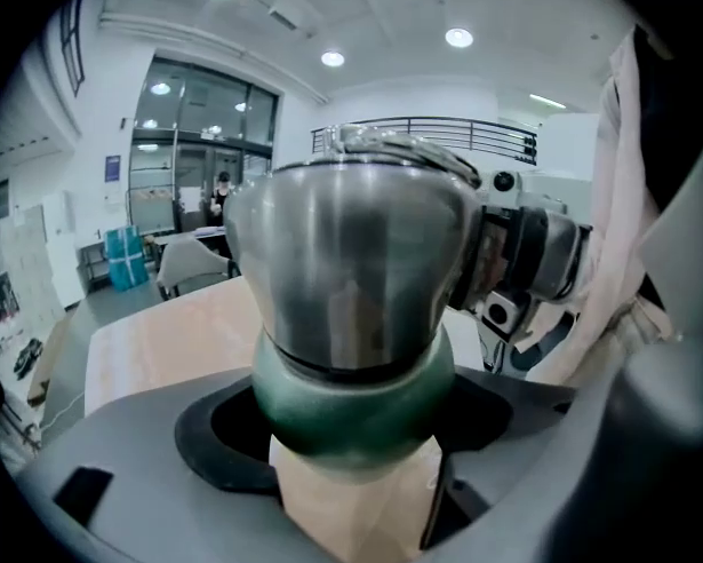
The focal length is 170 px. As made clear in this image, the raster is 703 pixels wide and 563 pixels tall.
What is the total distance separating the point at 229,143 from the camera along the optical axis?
2941mm

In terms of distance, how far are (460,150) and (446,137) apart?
1.548ft

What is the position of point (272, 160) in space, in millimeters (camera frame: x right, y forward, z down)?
(-2265, 4101, -3469)

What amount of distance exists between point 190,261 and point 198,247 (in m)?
0.111

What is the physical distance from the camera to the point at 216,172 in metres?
3.001

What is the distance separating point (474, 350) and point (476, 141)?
5236mm

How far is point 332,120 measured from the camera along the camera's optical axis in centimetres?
423.7

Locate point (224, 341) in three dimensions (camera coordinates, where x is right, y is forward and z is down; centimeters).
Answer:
(-23.7, 27.1, 11.3)

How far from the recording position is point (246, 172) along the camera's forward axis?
12.122 ft

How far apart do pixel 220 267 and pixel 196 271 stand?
16.6cm

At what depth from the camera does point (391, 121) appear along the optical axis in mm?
3575

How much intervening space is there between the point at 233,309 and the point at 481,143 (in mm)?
5502

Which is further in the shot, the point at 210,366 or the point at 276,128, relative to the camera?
the point at 276,128

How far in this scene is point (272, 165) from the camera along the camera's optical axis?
13.631 feet

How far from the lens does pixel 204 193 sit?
2.907 m

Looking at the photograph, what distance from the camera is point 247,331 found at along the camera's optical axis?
0.308 m

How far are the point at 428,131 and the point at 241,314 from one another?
5.420m

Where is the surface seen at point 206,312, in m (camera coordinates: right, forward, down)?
(-0.341, 0.332, 0.075)

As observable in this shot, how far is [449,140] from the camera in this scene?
3.247 metres
